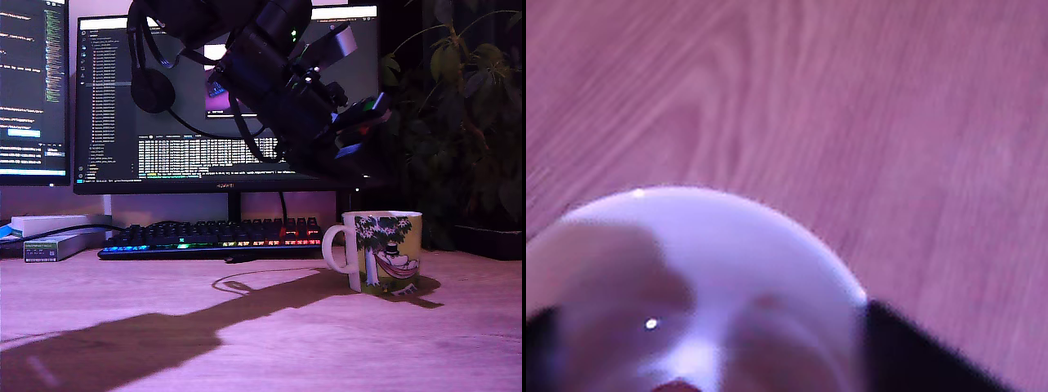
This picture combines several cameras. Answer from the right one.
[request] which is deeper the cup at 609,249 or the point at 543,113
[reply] The point at 543,113.
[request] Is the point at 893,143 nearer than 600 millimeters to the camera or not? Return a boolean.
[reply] True
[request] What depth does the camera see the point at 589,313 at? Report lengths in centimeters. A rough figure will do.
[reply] About 19 centimeters.
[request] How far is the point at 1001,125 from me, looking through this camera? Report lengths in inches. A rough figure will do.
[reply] About 12 inches.
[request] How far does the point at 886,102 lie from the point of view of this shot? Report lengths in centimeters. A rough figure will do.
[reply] About 30 centimeters.
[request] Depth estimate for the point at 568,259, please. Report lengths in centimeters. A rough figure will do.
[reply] About 18 centimeters.
